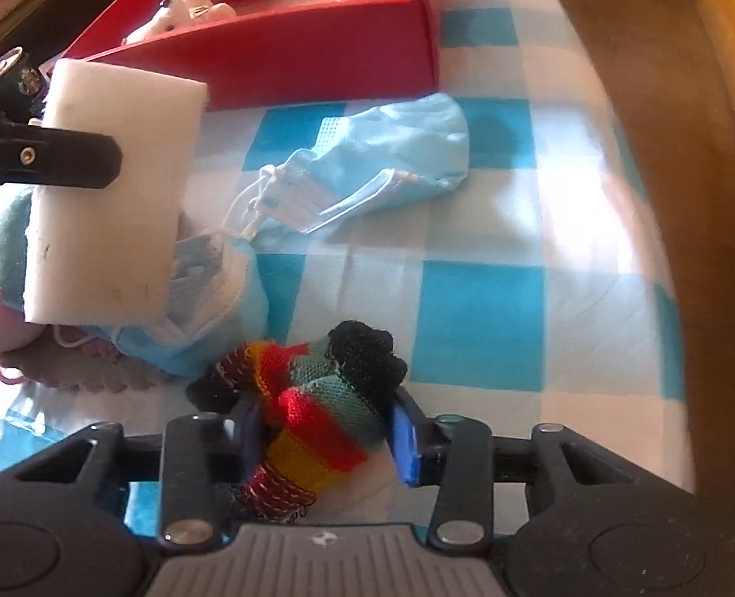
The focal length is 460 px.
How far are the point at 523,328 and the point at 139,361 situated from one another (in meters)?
0.17

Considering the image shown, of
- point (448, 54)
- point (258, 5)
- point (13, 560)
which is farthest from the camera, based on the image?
point (258, 5)

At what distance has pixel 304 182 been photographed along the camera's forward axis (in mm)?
213

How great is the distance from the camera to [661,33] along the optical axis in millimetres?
648

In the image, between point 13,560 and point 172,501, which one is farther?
point 172,501

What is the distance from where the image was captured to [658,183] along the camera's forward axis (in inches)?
19.82

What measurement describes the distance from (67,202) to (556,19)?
0.33 m

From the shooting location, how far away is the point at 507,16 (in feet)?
0.92

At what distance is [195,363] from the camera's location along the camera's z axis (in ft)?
0.57

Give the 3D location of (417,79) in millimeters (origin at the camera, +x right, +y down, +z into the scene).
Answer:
(30, -123, 239)

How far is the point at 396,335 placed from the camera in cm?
19.0

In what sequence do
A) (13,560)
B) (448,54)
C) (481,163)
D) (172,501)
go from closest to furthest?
(13,560)
(172,501)
(481,163)
(448,54)

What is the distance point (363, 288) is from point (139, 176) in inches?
4.12

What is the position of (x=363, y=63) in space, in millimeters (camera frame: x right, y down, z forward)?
(0, -131, 235)

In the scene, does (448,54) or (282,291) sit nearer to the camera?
(282,291)

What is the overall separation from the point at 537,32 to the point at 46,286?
322 mm

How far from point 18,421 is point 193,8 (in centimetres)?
32.7

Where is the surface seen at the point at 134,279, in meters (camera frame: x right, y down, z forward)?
(-0.081, -0.006, 0.147)

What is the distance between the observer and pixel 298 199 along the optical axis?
214 millimetres

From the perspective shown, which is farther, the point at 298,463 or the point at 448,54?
the point at 448,54

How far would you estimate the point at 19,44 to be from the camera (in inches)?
18.00

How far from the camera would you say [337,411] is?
0.13 metres

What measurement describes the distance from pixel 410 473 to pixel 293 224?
0.15 metres
